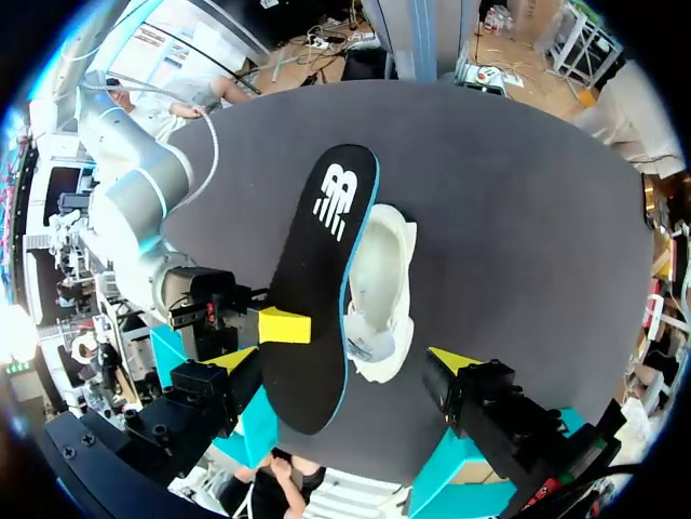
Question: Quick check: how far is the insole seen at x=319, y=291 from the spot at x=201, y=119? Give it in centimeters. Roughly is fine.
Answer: 75 centimetres

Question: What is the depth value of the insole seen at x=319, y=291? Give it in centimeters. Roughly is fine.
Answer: 17 centimetres

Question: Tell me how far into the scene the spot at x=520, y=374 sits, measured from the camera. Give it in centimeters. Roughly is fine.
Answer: 31 centimetres

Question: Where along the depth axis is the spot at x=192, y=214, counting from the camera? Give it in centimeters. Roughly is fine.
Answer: 54 centimetres

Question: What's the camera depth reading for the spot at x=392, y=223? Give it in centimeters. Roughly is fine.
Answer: 28 centimetres

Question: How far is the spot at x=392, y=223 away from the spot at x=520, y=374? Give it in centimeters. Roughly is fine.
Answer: 40 centimetres

